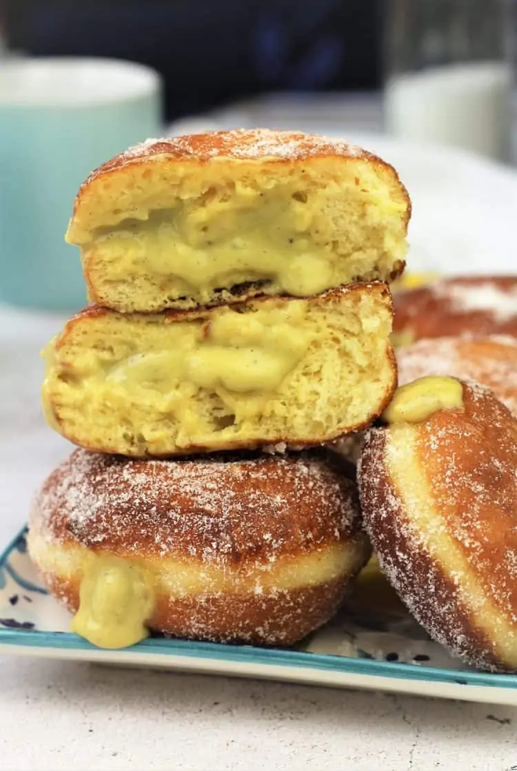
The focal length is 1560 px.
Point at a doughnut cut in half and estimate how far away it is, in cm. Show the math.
Pixel: (222, 373)
Opposite edges: (43, 395), (392, 355)
Apparent span = √((392 − 43)² + (395 − 355)²) = 351 px
Actual span ≈ 8.5 cm
Distance = focal length × actual span ÷ apparent span = 1560 × 8.5 ÷ 351 = 37.8 cm
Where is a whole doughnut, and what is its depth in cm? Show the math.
Pixel: (207, 539)
Opposite edges: (31, 519), (367, 558)
Apparent span = √((367 − 31)² + (558 − 519)²) = 338 px
Actual span ≈ 7.9 cm
Distance = focal length × actual span ÷ apparent span = 1560 × 7.9 ÷ 338 = 36.5 cm
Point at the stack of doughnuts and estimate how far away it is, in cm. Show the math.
Pixel: (218, 384)
Opposite edges: (167, 632), (271, 134)
Apparent span = √((271 − 167)² + (632 − 134)²) = 509 px
Actual span ≈ 12.3 cm
Distance = focal length × actual span ÷ apparent span = 1560 × 12.3 ÷ 509 = 37.7 cm
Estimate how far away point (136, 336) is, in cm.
38.1
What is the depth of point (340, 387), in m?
0.378
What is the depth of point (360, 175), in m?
0.370
